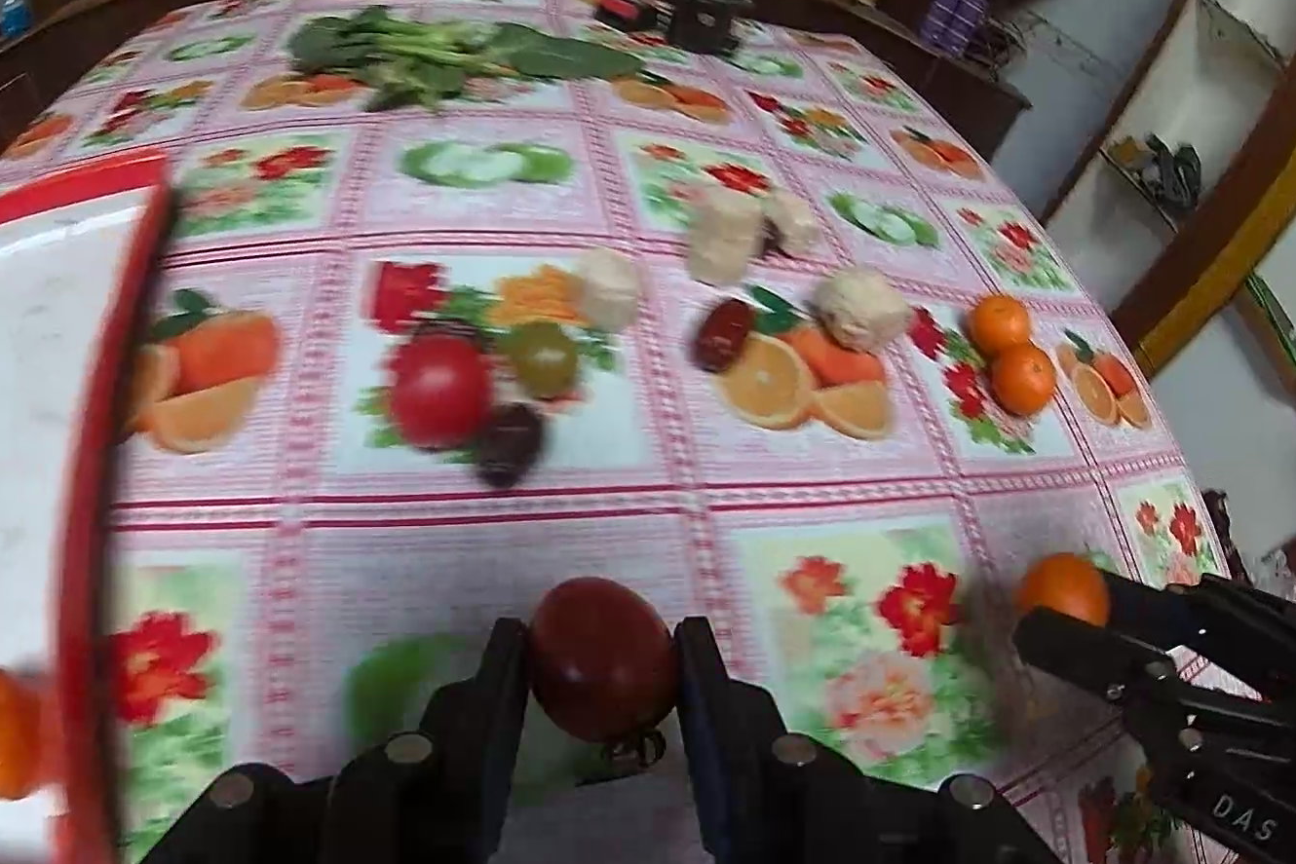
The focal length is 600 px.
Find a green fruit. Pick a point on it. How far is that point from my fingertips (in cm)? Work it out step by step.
Where the fingertips would meet: at (597, 635), depth ≈ 13.1 cm
Green fruit: at (544, 356), depth ≈ 18.1 cm
Ahead = object depth - fingertip depth = 18.1 - 13.1 = 5.0 cm
Right of the fingertips ≈ -1.6 cm
Down from the fingertips ≈ -7.3 cm
Total distance = √(ahead² + right² + down²) = √(5.0² + (-1.6)² + (-7.3)²) = 9.0 cm
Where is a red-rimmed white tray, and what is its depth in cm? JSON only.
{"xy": [110, 433], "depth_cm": 15.2}
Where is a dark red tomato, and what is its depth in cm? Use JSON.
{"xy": [604, 657], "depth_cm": 10.3}
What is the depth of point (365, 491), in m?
0.165
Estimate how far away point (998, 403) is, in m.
0.249
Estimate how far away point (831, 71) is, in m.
0.445
